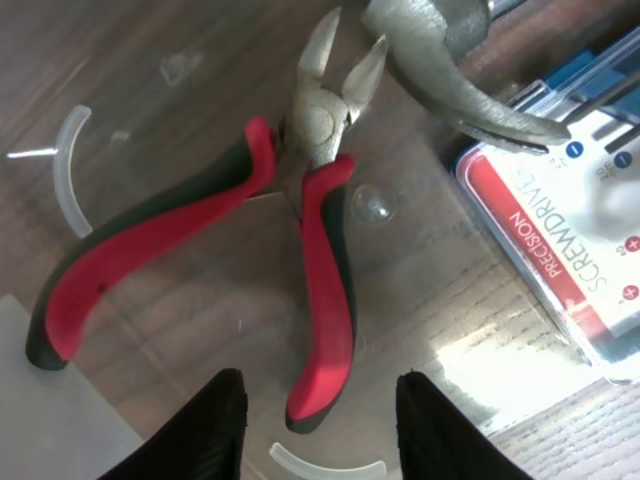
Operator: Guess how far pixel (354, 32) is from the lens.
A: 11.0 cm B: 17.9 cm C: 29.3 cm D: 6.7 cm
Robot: A
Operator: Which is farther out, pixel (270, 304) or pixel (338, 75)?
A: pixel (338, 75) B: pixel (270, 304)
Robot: B
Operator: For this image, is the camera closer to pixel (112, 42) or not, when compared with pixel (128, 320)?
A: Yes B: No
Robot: A
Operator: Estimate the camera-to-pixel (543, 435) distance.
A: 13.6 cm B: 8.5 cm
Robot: A
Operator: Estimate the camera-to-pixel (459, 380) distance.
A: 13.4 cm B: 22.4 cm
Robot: A
